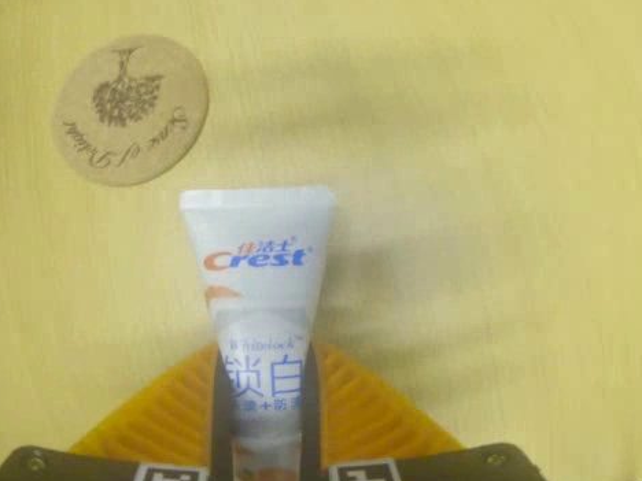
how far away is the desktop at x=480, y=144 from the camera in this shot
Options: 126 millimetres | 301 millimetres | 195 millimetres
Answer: 195 millimetres
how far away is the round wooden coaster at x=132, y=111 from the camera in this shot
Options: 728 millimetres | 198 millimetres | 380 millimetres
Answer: 198 millimetres
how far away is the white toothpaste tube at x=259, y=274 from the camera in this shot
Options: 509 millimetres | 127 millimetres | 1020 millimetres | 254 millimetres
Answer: 127 millimetres
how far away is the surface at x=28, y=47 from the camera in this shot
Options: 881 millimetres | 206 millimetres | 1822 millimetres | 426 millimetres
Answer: 206 millimetres
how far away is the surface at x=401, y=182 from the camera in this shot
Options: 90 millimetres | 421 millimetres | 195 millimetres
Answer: 195 millimetres
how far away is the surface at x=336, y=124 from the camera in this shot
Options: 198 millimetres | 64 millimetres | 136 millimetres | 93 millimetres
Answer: 198 millimetres
